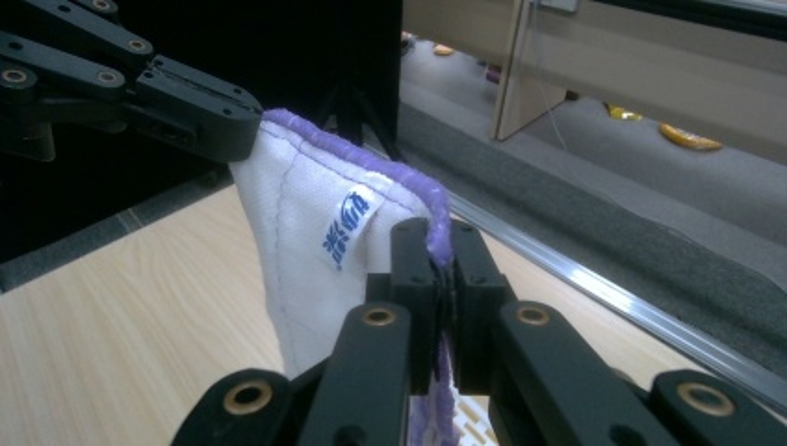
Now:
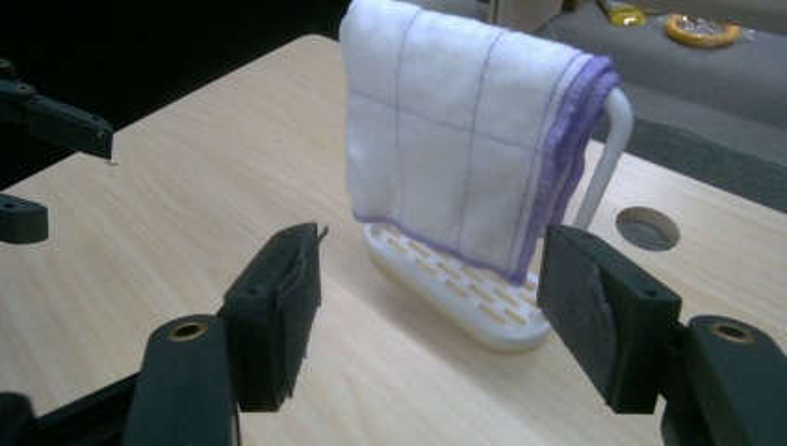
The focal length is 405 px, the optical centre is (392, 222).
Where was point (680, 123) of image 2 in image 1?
[669, 222]
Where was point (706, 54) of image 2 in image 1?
[696, 156]
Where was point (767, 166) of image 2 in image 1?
[749, 274]
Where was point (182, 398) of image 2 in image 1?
on the gripper
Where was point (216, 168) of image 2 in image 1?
[232, 276]
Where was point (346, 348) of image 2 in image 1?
out of view
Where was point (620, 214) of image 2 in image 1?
hidden
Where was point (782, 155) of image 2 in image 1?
[763, 264]
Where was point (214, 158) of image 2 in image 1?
[231, 266]
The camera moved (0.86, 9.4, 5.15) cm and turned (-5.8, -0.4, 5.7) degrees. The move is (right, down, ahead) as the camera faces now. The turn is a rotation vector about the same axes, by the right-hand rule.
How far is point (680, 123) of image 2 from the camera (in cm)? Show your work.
Same point in image 1: (669, 222)
Lens distortion: small
Without the rotation = (669, 222) rotated by (5.8, 0.4, -5.7) degrees = (672, 153)
Shift in y = 153 - 123 = 30 px
Pixels from centre = 153 - 222 = -69 px
Depth = (focal length * move down - pixels from centre * move ahead) / shift = (405 * 9.4 - (-69) * 5.15) / 30 = (3807 - (-355.35)) / 30 = 4162.35 / 30 = 138.7 cm
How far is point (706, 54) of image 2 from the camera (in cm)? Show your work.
Same point in image 1: (696, 156)
Lens distortion: small
Without the rotation = (696, 156) rotated by (5.8, 0.4, -5.7) degrees = (698, 81)
Shift in y = 81 - 54 = 27 px
Pixels from centre = 81 - 222 = -141 px
Depth = (focal length * move down - pixels from centre * move ahead) / shift = (405 * 9.4 - (-141) * 5.15) / 27 = (3807 - (-726.15)) / 27 = 4533.15 / 27 = 167.9 cm
